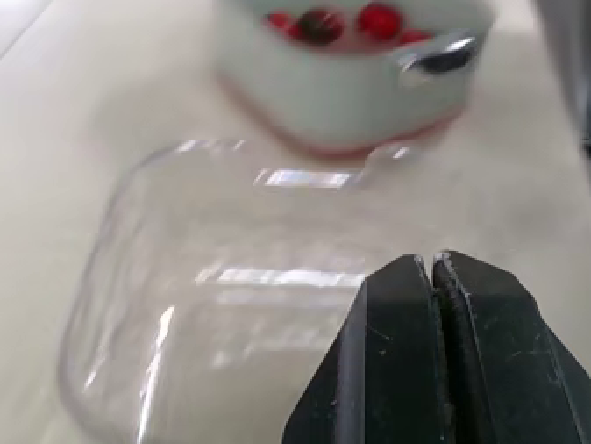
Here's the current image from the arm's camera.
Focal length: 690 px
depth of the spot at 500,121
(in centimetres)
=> 46.2 cm.
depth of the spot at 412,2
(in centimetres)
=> 48.3 cm.
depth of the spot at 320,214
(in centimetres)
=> 37.3 cm.
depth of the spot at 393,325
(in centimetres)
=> 7.1 cm.
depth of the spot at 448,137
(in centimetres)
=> 44.0 cm.
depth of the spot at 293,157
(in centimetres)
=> 40.8 cm.
